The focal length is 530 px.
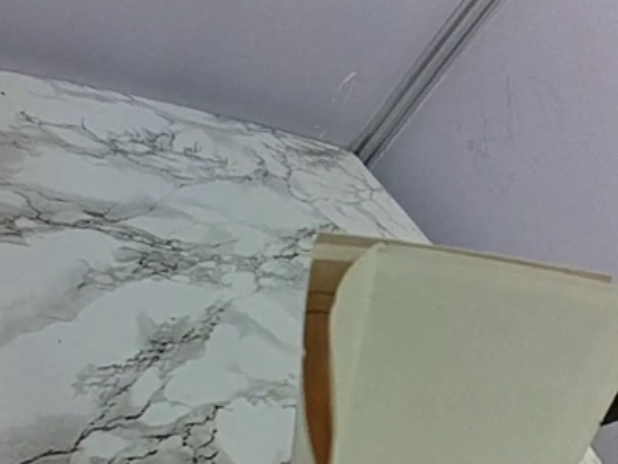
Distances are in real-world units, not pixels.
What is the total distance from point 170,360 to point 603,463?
46.8 centimetres

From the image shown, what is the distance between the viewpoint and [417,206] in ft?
2.447

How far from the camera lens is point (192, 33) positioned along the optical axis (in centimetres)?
52.1

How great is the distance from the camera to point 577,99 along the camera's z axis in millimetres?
594

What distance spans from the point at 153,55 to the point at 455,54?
42.3 cm

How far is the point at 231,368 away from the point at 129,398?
0.231ft

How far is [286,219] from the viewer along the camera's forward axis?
0.473 metres

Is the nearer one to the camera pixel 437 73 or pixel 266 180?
pixel 266 180

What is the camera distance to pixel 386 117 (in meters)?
0.762

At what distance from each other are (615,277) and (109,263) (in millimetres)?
535

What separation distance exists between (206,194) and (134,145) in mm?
75

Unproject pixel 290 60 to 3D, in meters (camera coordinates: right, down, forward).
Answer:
(-0.022, -0.205, 0.615)

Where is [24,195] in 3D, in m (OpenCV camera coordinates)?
(-0.179, -0.027, 0.304)

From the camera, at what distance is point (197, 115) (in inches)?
21.23

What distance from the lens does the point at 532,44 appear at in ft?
2.099

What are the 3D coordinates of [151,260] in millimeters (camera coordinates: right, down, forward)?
(-99, 17, 327)

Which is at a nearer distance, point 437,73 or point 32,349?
point 32,349

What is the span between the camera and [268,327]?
34.1cm

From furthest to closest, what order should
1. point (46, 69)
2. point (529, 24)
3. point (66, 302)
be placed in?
point (529, 24)
point (46, 69)
point (66, 302)

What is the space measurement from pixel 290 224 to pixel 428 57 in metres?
0.396

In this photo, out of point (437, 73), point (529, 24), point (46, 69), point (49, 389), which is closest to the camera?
point (49, 389)

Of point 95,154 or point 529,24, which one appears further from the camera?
point 529,24

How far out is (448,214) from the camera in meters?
0.709
